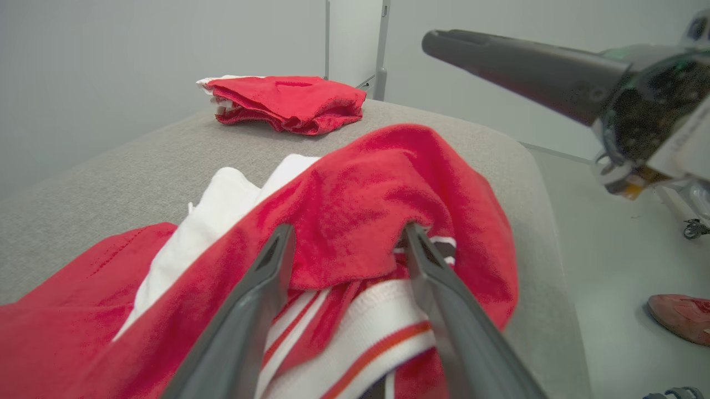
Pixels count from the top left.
Of point (376, 50) and the garment at (355, 188), the one nearer the lens is the garment at (355, 188).
Depth comparison of point (92, 207) and point (201, 225): the farther is point (92, 207).
In camera coordinates, point (142, 121) has a depth of 56.4cm.
Weighing point (279, 271) against point (155, 280) for camera distance, the nearer is point (279, 271).
The estimated depth of point (254, 254) from the camera is 10.3cm.
